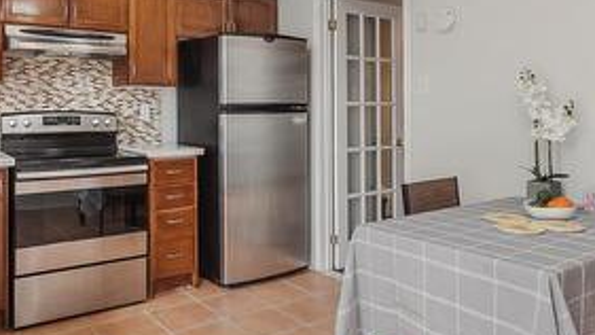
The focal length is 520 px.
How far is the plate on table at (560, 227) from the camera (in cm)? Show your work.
Endpoints: (537, 225), (585, 227)
Real size ~ 16.7 cm
Apparent size = sqrt((585 - 537)**2 + (227 - 225)**2) = 48 px
Depth = focal length * real size / apparent size = 520 * 16.7 / 48 = 180.9 cm
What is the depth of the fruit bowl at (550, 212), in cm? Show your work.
Endpoints: (525, 211), (576, 213)
Real size ~ 18.5 cm
Apparent size = sqrt((576 - 525)**2 + (213 - 211)**2) = 51 px
Depth = focal length * real size / apparent size = 520 * 18.5 / 51 = 188.6 cm
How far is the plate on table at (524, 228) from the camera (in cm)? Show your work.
Endpoints: (495, 227), (546, 228)
Real size ~ 17.4 cm
Apparent size = sqrt((546 - 495)**2 + (228 - 227)**2) = 51 px
Depth = focal length * real size / apparent size = 520 * 17.4 / 51 = 177.4 cm
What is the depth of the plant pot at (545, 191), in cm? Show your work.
Endpoints: (525, 191), (564, 191)
Real size ~ 15.3 cm
Apparent size = 564 - 525 = 39 px
Depth = focal length * real size / apparent size = 520 * 15.3 / 39 = 204.0 cm
